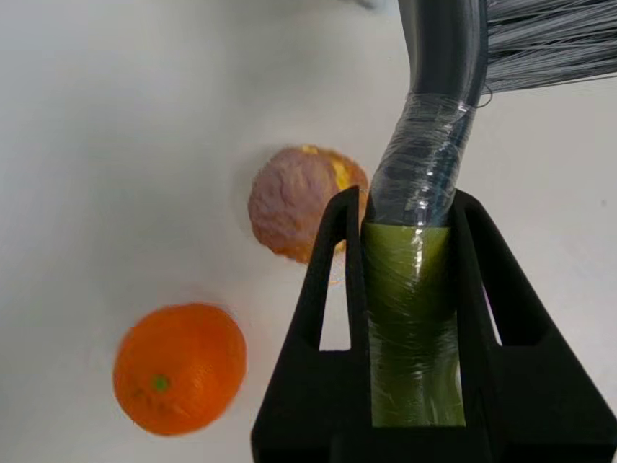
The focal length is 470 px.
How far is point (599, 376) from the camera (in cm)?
32.2
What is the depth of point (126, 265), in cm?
32.1
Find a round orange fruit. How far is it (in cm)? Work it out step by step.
Position in the image: (180, 363)
Edges: (114, 369), (245, 369)
Span in the image = 245 − 114 = 131 px
Physical span ≈ 7.1 cm
Depth = focal length × physical span ÷ span in the image = 470 × 7.1 ÷ 131 = 25.5 cm
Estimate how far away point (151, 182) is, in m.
0.326
